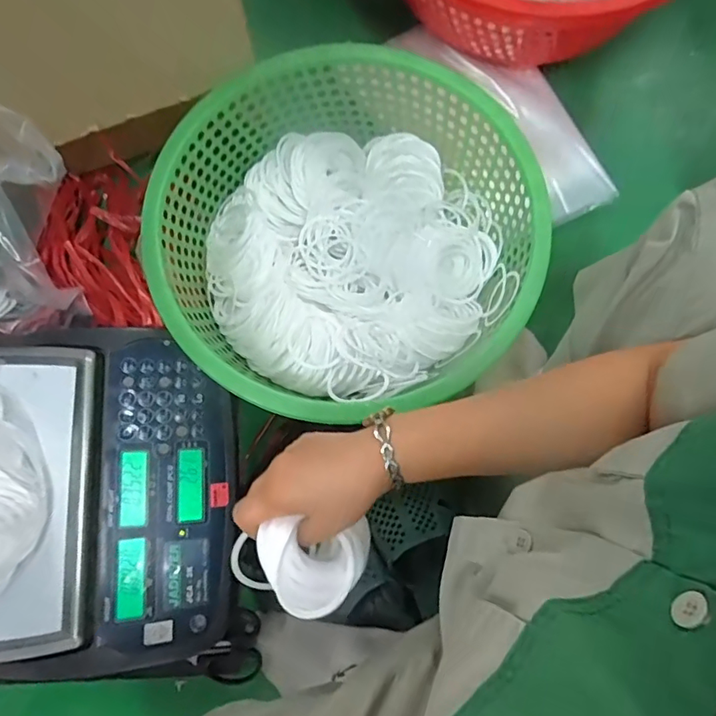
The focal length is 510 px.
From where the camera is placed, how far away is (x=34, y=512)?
0.450 metres

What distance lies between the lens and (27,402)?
1.682 ft

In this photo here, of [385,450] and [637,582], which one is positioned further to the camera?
[385,450]

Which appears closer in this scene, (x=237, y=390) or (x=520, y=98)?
(x=237, y=390)

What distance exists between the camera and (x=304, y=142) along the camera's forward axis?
26.16 inches

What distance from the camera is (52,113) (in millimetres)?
541

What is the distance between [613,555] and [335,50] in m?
0.575

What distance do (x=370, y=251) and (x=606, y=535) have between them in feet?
1.535

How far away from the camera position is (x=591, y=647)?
0.188 m

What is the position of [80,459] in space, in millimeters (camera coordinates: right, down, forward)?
(-279, 102, 511)

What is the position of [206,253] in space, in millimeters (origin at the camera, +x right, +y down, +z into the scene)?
(-191, -131, 643)

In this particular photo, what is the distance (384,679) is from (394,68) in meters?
0.609

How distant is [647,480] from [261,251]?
489 mm

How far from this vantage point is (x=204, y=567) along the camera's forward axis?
531 mm

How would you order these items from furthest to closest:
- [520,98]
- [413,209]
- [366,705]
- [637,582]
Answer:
[520,98], [413,209], [366,705], [637,582]

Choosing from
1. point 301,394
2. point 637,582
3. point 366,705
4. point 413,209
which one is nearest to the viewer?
point 637,582

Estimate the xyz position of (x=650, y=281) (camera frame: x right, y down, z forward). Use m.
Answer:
(0.218, -0.057, 0.380)

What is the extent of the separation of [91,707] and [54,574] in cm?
30.0

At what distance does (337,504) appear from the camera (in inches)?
13.60

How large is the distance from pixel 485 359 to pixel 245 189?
0.381 m

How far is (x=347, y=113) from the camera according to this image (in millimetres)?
667

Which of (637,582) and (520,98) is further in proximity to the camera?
(520,98)

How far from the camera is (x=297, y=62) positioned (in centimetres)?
58.4
